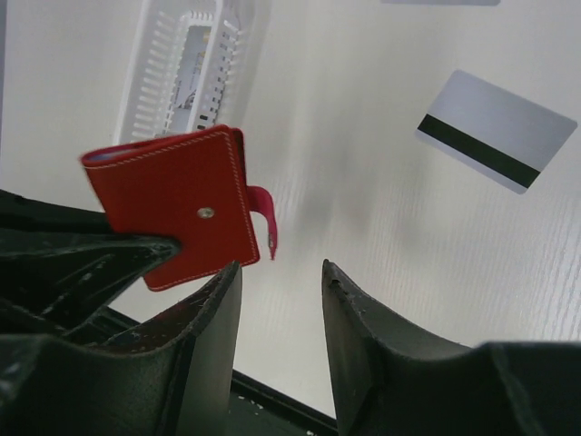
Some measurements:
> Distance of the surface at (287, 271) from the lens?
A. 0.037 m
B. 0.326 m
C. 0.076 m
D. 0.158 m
B.
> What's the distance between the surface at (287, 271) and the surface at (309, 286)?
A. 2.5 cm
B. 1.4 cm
A.
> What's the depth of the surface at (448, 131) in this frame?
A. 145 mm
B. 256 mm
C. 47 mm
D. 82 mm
B.
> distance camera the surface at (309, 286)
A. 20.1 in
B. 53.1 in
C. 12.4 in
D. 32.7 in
C.
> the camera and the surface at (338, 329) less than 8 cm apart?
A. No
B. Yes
A.
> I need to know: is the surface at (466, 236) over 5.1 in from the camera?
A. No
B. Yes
B.
